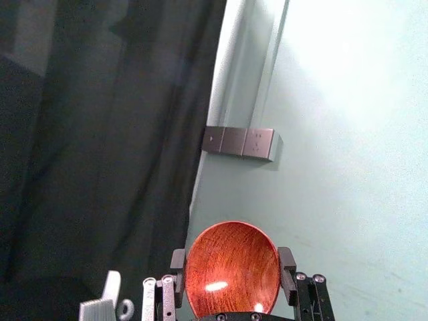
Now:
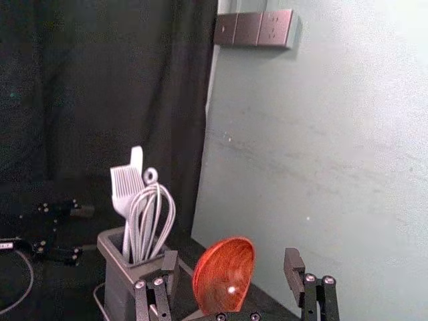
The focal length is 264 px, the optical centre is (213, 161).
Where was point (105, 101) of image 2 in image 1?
[89, 198]
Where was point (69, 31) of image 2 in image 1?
[66, 133]
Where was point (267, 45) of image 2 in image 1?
[251, 156]
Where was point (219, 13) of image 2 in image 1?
[208, 125]
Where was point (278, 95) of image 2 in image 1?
[262, 202]
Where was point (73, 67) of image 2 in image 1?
[63, 164]
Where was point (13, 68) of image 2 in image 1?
[0, 164]
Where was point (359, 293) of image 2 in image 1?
out of view
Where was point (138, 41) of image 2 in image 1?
[131, 144]
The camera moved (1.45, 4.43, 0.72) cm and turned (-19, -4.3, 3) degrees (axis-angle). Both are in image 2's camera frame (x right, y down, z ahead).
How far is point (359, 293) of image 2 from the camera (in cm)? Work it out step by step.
In image 1: out of view, so can't triangulate
Depth ≈ 66.8 cm
